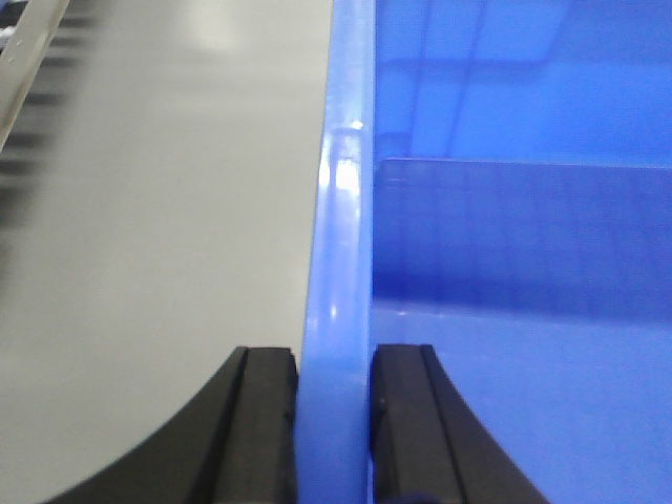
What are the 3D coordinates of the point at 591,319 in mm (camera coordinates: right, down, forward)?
(149, 51, 292)

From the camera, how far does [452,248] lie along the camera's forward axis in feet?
1.029

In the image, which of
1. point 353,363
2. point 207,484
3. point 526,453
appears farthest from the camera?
point 526,453

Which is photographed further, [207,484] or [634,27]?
[634,27]

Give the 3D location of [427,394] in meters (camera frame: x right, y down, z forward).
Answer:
(0.019, 0.031, 0.096)

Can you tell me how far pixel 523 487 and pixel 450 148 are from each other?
0.901 ft

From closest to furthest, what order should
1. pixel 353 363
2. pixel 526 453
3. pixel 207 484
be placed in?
pixel 207 484 < pixel 353 363 < pixel 526 453

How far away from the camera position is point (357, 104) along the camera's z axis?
0.505ft

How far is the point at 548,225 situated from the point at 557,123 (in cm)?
6.1

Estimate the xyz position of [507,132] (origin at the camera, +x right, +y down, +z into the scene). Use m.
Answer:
(0.111, -0.058, 0.315)

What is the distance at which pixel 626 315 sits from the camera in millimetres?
296

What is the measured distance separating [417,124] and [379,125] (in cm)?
2.5

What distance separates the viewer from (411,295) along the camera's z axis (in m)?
0.307

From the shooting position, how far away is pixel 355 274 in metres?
0.119

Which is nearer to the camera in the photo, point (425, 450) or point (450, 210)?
point (425, 450)

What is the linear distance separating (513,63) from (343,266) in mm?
208

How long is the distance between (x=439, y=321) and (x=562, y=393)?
7.0 centimetres

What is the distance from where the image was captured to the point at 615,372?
277 mm

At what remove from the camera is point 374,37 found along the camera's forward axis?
0.190 meters

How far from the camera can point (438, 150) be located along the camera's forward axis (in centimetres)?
33.0

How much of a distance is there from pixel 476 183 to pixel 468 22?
10.3 cm

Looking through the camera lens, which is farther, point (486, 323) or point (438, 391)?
point (486, 323)

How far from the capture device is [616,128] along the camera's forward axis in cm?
31.4
